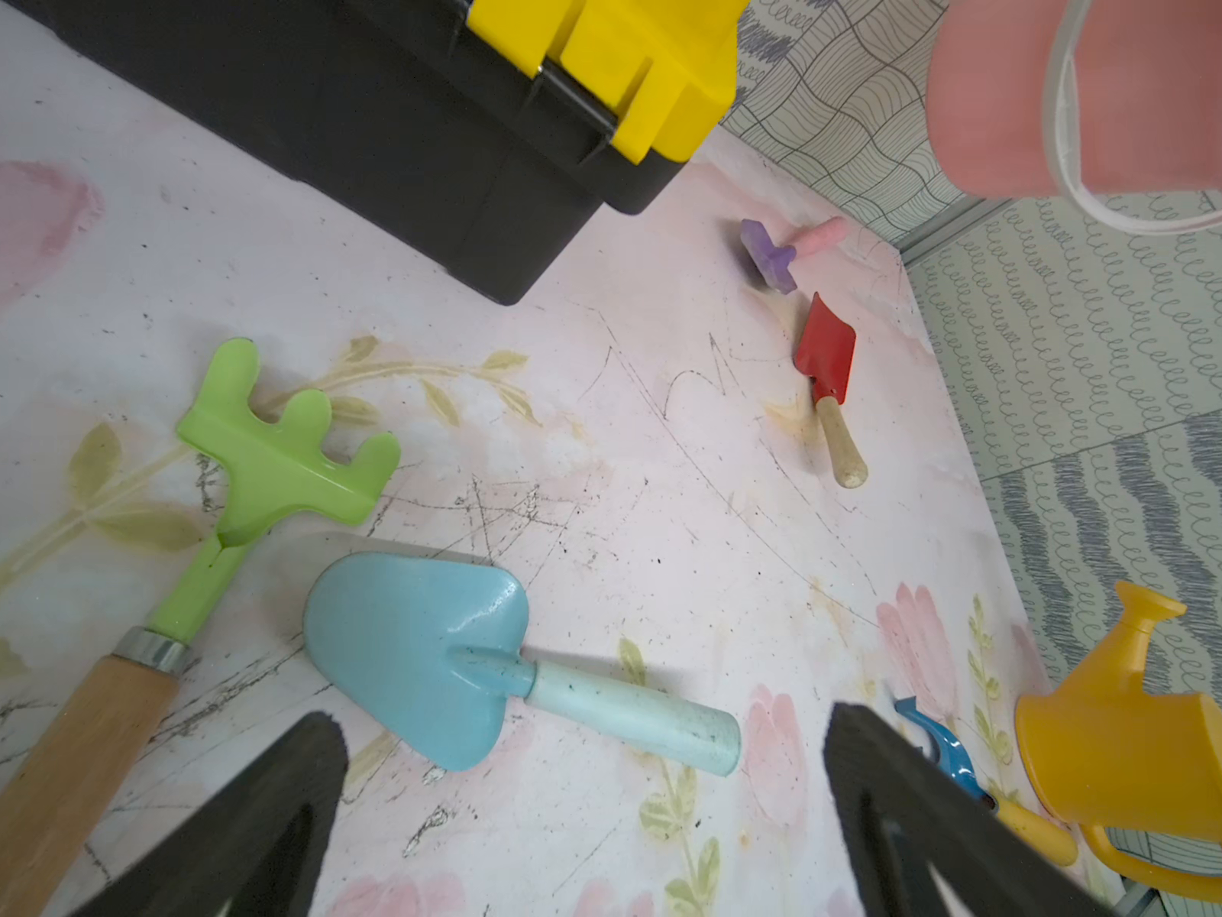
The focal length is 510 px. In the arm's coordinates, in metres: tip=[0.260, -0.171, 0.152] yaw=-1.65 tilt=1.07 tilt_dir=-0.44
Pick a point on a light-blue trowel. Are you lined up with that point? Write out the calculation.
Light-blue trowel: at (416, 650)
Going straight down, the gripper lands at: (404, 741)
Error right in the image ≈ 0.001 m
Error up in the image ≈ 0.029 m
Image right, in the arm's axes = (cos(yaw), sin(yaw)) = (cos(-1.65), sin(-1.65)) = (-0.079, -0.997)
Image up, in the arm's axes = (-sin(yaw), cos(yaw)) = (0.997, -0.079)
Move = error right × image right + error up × image up = 0.001 × (-0.079, -0.997) + 0.029 × (0.997, -0.079) = (0.029, -0.003) m
Target = tip + move = (0.260, -0.171) + (0.029, -0.003) = (0.289, -0.174) m
Distance to move = √(0.029² + (-0.003)²) = 0.029 m
Lined up (within 0.02 m)? 0.029 ≥ 0.02, so no
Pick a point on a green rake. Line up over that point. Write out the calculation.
Green rake: at (283, 459)
Going straight down, the gripper lands at: (404, 741)
Error right in the image ≈ -0.061 m
Error up in the image ≈ 0.088 m
Image right, in the arm's axes = (cos(yaw), sin(yaw)) = (cos(-1.65), sin(-1.65)) = (-0.079, -0.997)
Image up, in the arm's axes = (-sin(yaw), cos(yaw)) = (0.997, -0.079)
Move = error right × image right + error up × image up = -0.061 × (-0.079, -0.997) + 0.088 × (0.997, -0.079) = (0.093, 0.054) m
Target = tip + move = (0.260, -0.171) + (0.093, 0.054) = (0.353, -0.117) m
Distance to move = √(0.093² + 0.054²) = 0.108 m
Lined up before the move (within 0.02 m)? 0.108 ≥ 0.02, so no
